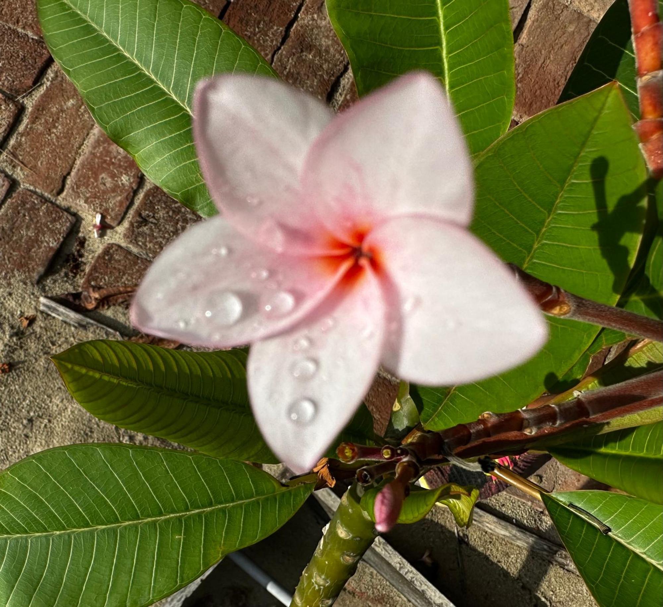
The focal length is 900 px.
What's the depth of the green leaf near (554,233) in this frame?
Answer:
approx. 39.9 cm
